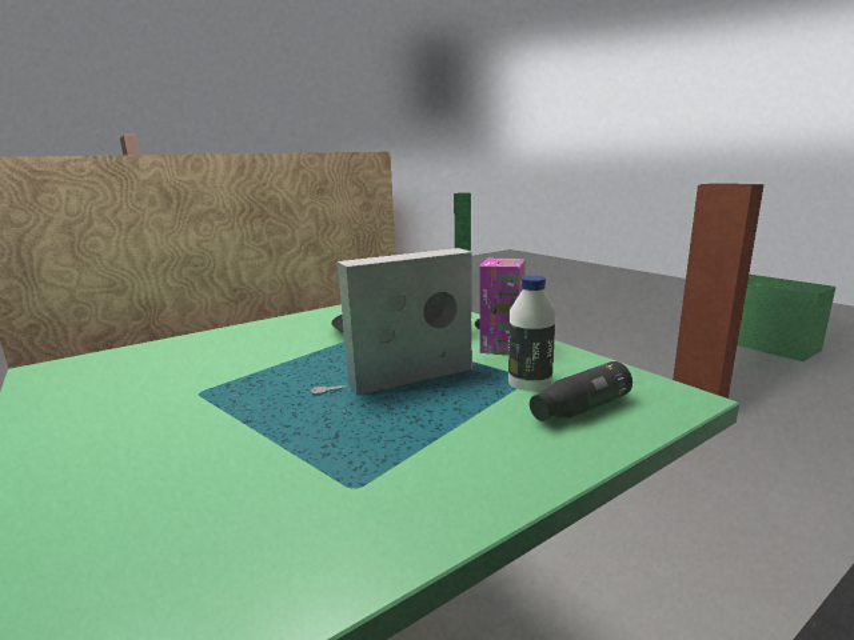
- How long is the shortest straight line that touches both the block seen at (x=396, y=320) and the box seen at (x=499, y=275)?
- 4.5 centimeters
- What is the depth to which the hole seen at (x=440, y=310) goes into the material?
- 3.5 centimeters
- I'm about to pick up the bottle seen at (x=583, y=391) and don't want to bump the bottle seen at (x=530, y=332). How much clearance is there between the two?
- 4.0 centimeters
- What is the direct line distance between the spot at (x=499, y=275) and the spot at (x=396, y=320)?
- 18.5 centimeters
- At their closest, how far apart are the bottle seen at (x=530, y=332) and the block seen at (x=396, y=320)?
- 6.0 centimeters
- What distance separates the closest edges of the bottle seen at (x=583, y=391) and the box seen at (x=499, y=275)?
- 14.9 centimeters
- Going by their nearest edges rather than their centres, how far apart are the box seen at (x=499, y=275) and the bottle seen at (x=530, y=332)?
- 6.5 centimeters
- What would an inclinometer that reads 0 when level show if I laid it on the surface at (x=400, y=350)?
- 90 degrees
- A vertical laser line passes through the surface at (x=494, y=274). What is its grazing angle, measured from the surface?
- 0 degrees
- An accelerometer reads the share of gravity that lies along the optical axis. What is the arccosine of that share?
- 73 degrees
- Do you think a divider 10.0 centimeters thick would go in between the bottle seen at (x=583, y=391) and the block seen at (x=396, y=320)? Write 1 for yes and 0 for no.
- 1
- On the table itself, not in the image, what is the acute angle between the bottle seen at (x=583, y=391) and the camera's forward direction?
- 58 degrees
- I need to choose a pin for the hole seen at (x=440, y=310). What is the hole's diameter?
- 5.2 centimeters
